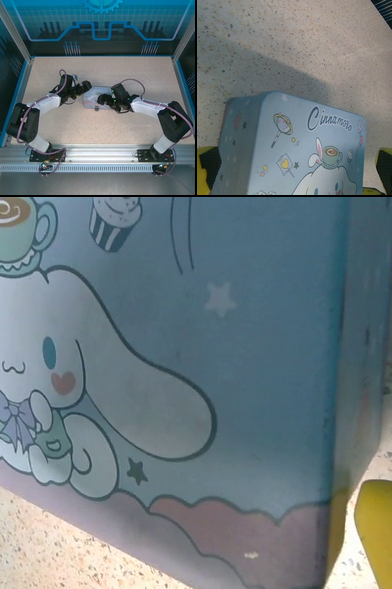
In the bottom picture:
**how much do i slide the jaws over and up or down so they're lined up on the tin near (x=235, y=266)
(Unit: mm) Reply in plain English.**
11 millimeters right and 58 millimeters up in the gripper frame.

